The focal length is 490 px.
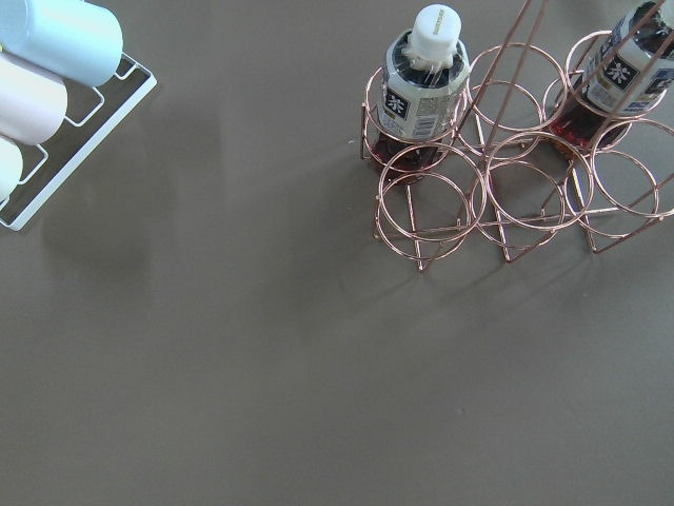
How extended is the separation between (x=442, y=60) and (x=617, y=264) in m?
0.298

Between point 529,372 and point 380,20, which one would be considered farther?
point 380,20

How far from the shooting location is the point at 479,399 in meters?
0.461

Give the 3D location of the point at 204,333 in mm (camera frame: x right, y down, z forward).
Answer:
(-132, 77, 486)

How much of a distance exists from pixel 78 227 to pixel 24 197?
0.072 metres

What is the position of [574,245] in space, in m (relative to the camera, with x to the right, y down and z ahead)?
(0.241, -0.011, 0.498)

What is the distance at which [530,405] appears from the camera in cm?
45.8

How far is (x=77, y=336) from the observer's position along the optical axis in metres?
0.490

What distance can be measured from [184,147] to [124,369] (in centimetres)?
24.3

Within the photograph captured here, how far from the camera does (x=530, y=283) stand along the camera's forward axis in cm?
48.9

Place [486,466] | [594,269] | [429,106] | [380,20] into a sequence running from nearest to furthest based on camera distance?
[429,106], [486,466], [594,269], [380,20]

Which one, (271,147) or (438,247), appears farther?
(271,147)

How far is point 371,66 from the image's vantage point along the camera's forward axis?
1.844 ft

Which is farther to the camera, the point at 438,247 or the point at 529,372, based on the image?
the point at 438,247

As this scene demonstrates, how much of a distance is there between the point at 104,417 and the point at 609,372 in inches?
18.98

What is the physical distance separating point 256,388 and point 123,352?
0.138 metres

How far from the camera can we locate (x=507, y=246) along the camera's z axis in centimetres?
49.2

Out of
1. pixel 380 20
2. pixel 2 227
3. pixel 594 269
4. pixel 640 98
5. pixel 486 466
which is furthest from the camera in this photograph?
pixel 380 20

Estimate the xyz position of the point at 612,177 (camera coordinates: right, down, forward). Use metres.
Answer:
(0.290, -0.083, 0.517)

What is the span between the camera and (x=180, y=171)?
53.5 cm

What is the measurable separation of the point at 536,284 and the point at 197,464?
369 mm

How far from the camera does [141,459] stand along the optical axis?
0.457m

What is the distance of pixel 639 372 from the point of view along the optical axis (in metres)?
0.462
